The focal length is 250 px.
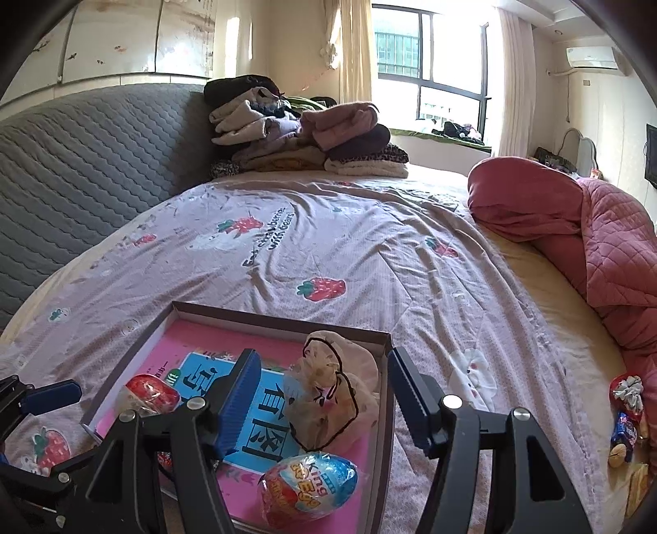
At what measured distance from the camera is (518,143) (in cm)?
174.4

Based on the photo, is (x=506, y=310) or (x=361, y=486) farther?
(x=506, y=310)

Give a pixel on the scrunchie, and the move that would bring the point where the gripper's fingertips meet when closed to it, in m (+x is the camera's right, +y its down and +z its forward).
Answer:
[328, 390], offset (0.001, 0.055, 0.083)

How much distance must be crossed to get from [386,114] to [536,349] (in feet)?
10.59

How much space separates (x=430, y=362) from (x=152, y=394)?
29.9cm

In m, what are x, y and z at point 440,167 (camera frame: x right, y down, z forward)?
(1.235, -1.290, 2.295)

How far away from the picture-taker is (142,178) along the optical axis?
0.72m

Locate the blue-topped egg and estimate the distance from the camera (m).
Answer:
[310,480], 0.128 m

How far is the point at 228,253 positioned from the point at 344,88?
2341 millimetres

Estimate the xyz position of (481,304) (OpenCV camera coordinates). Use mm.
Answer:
(246, 27, 345)

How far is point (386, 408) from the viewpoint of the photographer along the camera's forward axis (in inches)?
8.37

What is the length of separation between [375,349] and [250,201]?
59.0cm

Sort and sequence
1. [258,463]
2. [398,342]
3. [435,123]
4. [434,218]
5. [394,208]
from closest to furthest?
[258,463], [398,342], [434,218], [394,208], [435,123]

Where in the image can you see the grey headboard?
(82,164)

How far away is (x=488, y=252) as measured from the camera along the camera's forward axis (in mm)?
442

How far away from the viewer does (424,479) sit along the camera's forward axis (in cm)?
16.0

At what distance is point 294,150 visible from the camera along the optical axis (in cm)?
108.7

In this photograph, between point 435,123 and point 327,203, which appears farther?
point 435,123

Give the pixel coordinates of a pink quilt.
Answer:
[575, 230]

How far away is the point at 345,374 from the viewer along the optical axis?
201 millimetres

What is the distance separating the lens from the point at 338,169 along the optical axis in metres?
1.02
